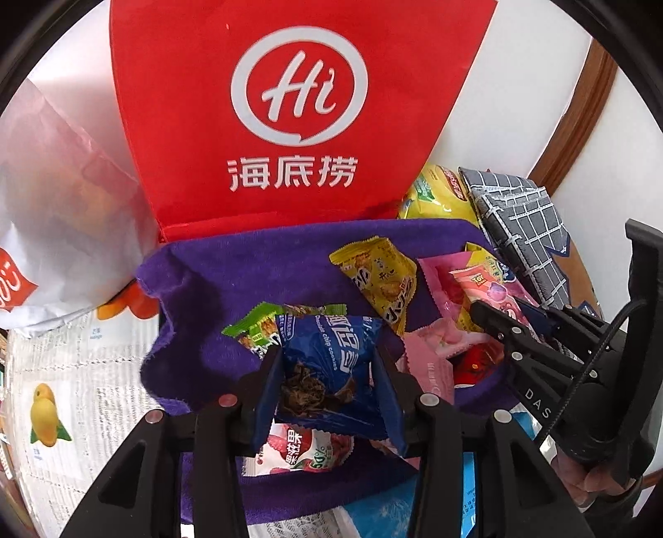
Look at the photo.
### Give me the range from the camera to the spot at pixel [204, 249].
approx. 0.189 meters

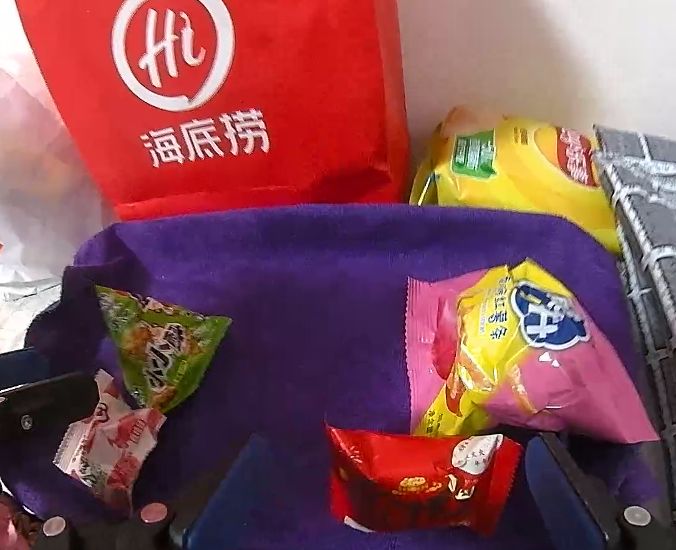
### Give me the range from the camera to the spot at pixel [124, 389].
approx. 0.198 meters

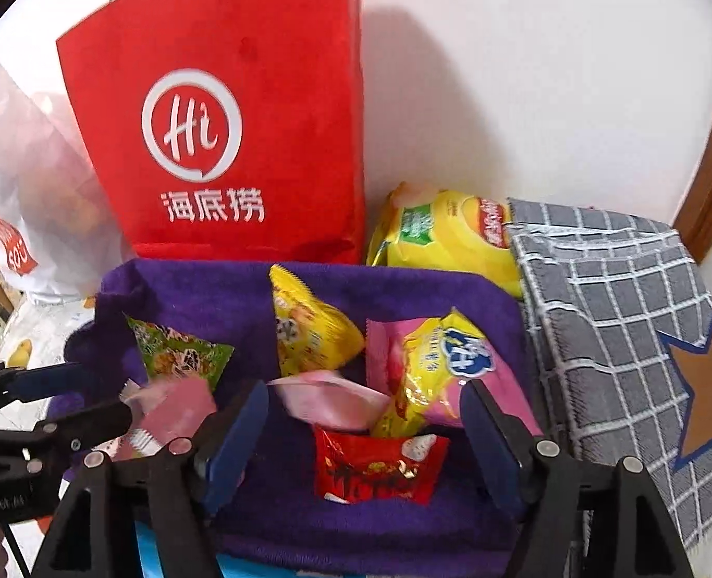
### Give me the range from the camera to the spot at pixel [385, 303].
approx. 0.247 meters

